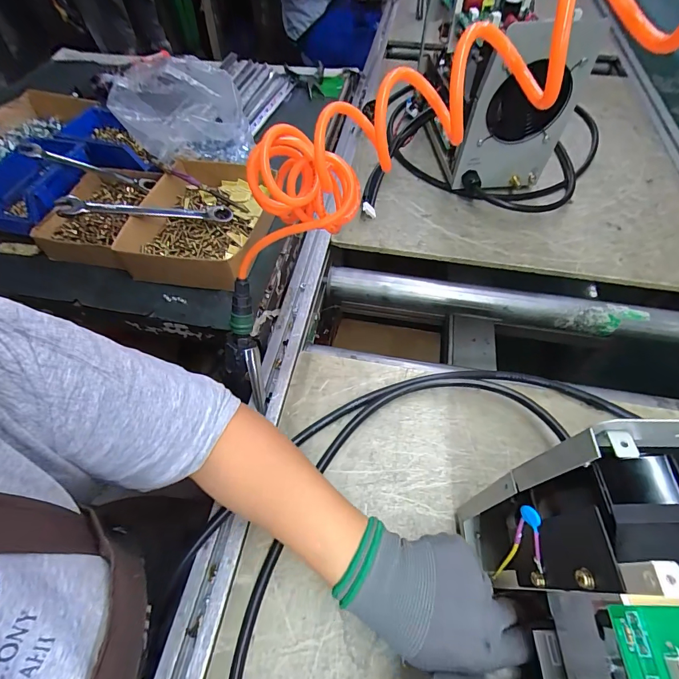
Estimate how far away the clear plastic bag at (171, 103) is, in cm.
56.5
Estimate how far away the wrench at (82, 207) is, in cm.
52.5
